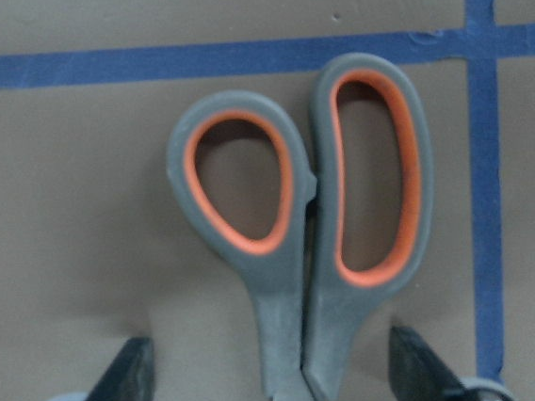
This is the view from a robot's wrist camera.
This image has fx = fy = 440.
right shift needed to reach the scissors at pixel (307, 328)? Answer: Yes.
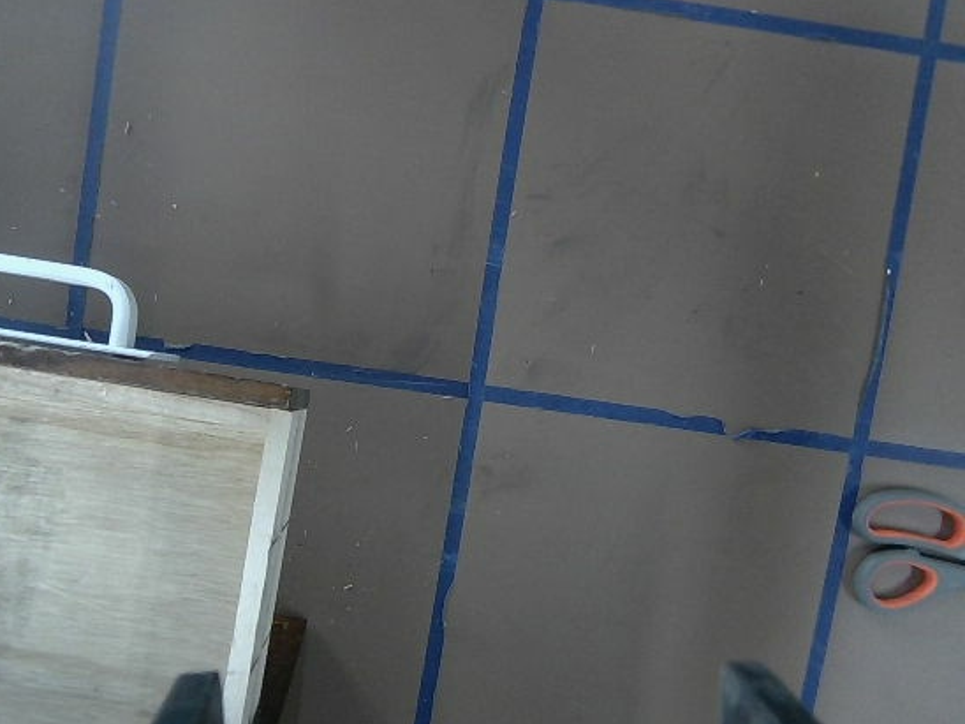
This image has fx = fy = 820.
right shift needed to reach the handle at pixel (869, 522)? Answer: Yes.
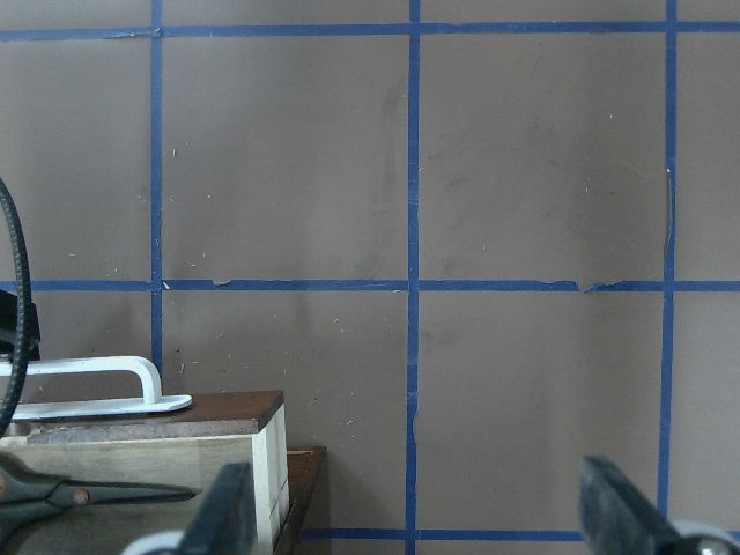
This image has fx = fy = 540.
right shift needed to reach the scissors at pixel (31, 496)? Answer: No.
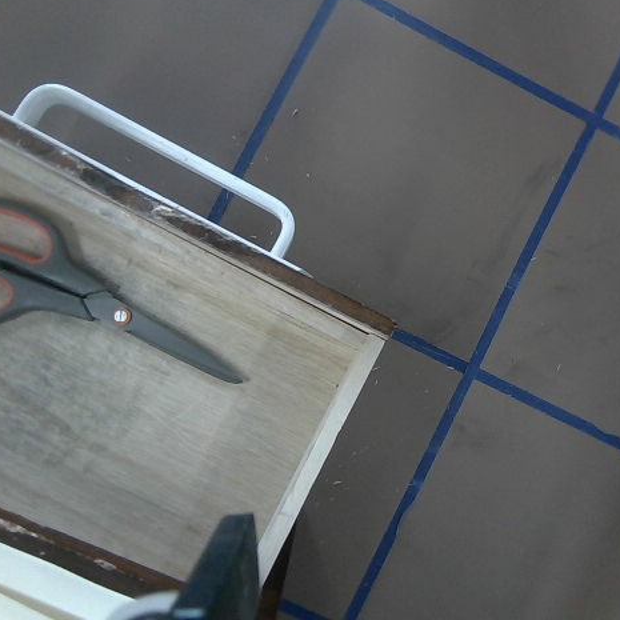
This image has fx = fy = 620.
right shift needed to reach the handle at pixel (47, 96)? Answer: No.
